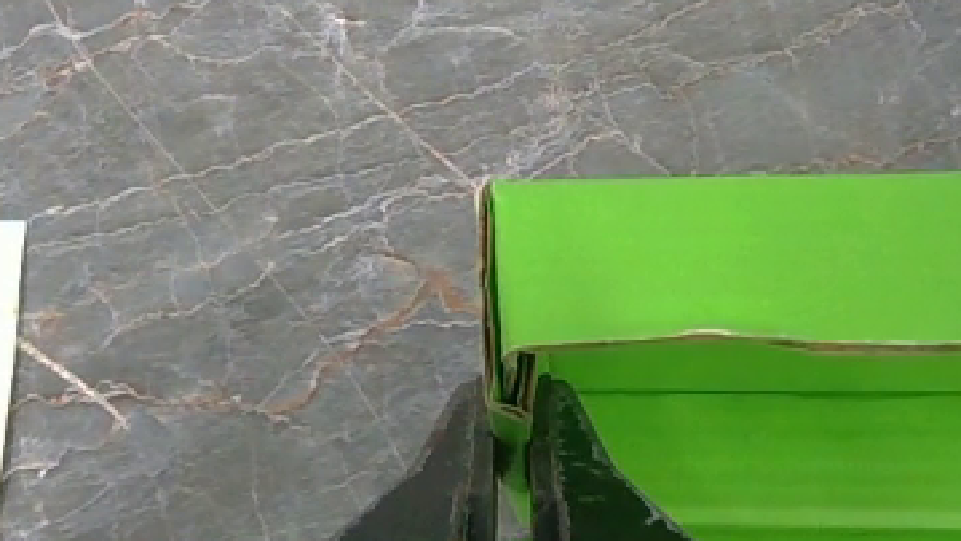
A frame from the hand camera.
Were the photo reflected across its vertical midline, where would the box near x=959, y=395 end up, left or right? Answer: left
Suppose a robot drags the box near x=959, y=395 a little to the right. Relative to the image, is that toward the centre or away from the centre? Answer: away from the centre
